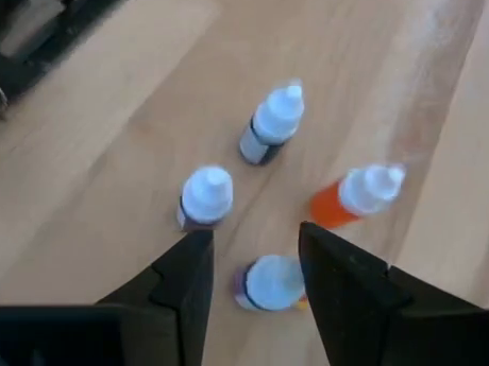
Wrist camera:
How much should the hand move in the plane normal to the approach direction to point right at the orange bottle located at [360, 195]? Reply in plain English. 4.1 cm right and 0.4 cm up to line up with the orange bottle located at [360, 195].
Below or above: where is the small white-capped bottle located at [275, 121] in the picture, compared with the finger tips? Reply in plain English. In the picture, the small white-capped bottle located at [275, 121] is above the finger tips.
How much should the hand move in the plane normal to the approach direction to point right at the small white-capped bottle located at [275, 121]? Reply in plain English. 0.9 cm right and 2.9 cm up to line up with the small white-capped bottle located at [275, 121].
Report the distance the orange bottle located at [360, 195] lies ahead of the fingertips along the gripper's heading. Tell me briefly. Something like 2.2 cm.
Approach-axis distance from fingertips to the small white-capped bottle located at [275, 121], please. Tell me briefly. Still 3.5 cm.
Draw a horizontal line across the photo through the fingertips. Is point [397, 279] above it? No.
